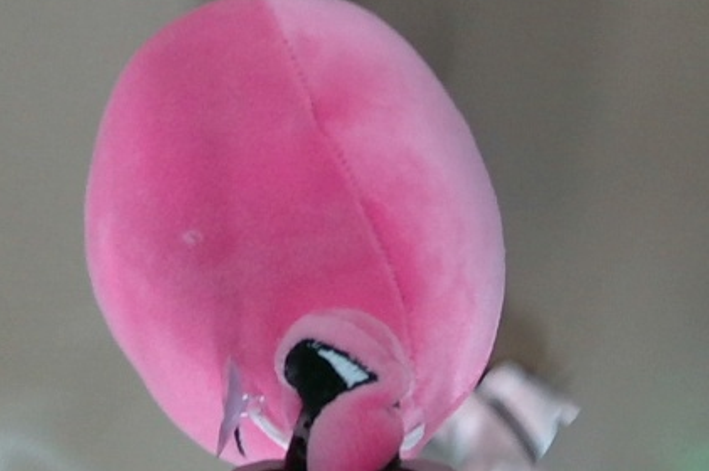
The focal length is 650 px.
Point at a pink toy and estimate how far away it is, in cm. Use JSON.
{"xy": [290, 190], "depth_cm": 18.4}
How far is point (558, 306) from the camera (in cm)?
59.0
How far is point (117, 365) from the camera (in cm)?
54.3
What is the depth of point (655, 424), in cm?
74.2
